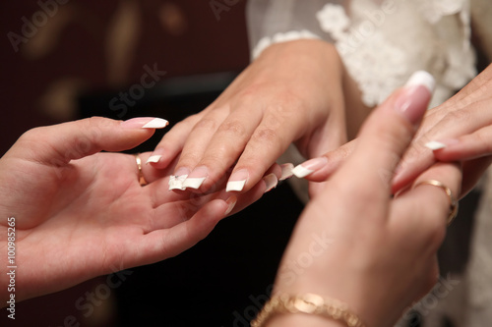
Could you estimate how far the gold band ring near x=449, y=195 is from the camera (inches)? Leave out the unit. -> 10.2
